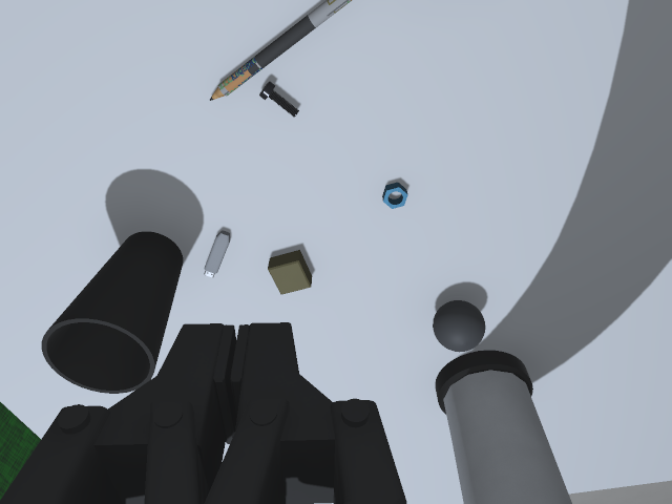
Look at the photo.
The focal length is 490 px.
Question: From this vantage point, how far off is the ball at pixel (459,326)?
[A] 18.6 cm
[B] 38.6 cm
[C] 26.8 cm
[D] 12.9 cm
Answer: B

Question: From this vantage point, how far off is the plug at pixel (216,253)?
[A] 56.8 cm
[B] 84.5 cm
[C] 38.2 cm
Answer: C

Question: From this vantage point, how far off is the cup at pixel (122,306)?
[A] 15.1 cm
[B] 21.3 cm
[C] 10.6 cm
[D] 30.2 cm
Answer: D

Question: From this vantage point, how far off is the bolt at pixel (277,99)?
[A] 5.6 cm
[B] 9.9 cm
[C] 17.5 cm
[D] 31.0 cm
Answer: D

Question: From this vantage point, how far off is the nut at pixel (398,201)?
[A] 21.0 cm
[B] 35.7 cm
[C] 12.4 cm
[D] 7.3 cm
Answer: B

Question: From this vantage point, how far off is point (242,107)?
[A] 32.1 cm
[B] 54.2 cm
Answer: A

